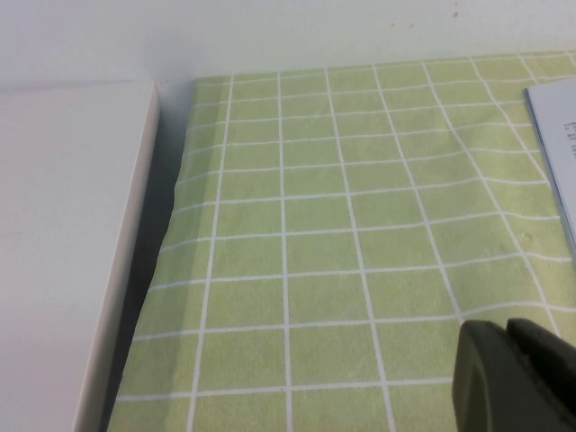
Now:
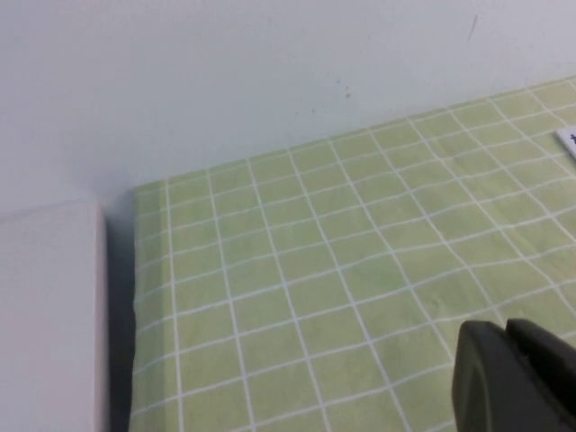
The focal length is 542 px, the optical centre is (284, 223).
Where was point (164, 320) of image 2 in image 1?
[204, 205]
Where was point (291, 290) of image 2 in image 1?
[354, 201]
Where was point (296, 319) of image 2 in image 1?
[356, 230]
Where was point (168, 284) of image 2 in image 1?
[216, 172]
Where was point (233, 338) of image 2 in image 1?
[279, 236]
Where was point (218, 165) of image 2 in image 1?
[291, 70]
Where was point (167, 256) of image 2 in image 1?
[220, 147]
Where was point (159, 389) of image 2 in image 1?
[187, 270]
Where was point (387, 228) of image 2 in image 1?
[479, 155]
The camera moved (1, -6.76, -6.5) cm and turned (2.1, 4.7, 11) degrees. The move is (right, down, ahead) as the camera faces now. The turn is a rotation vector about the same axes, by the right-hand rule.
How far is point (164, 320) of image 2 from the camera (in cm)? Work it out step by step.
Same point in image 1: (204, 205)
Lens distortion: small
With the camera's turn undone = (204, 205) rotated by (-2.1, -4.7, -11) degrees = (158, 245)
Shift in y = 245 - 320 = -75 px
Pixels from centre = 245 - 223 = 22 px
Depth = (focal length * move down - pixels from centre * move ahead) / shift = (542 * (-6.76) - 22 * (-6.5)) / (-75) = (-3663.92 - (-143)) / (-75) = -3520.92 / (-75) = 46.9 cm
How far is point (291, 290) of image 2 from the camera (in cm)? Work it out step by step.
Same point in image 1: (354, 201)
Lens distortion: small
With the camera's turn undone = (354, 201) rotated by (-2.1, -4.7, -11) degrees = (306, 212)
Shift in y = 212 - 290 = -78 px
Pixels from centre = 212 - 223 = -11 px
Depth = (focal length * move down - pixels from centre * move ahead) / shift = (542 * (-6.76) - (-11) * (-6.5)) / (-78) = (-3663.92 - 71.5) / (-78) = -3735.42 / (-78) = 47.9 cm
